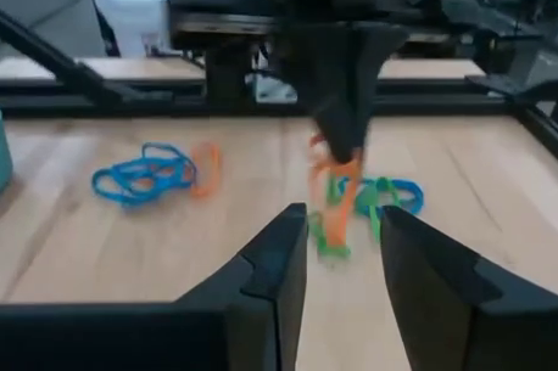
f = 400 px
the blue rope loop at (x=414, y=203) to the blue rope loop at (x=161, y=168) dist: 24.1 cm
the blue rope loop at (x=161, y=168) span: 8.6 cm
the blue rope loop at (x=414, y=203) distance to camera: 35.7 cm
